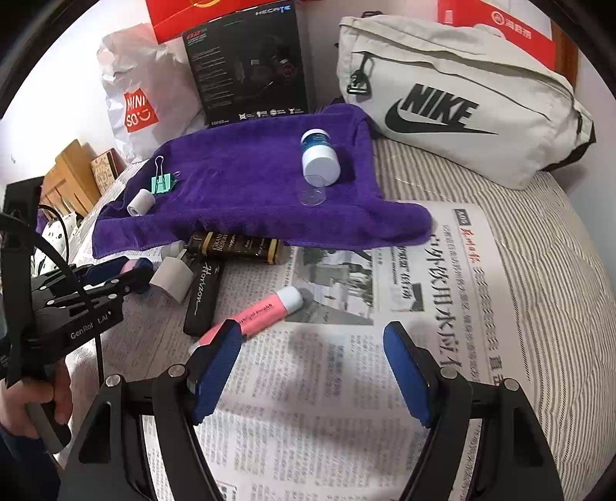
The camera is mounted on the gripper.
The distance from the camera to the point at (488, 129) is 18 centimeters.
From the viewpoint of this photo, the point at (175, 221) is 18 centimeters away.
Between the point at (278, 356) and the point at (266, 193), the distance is 16 centimeters.
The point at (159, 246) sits 22 centimeters from the camera.
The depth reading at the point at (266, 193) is 23 centimeters.
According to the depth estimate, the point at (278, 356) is 14 centimeters from the camera.
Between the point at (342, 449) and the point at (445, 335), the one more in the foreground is the point at (342, 449).
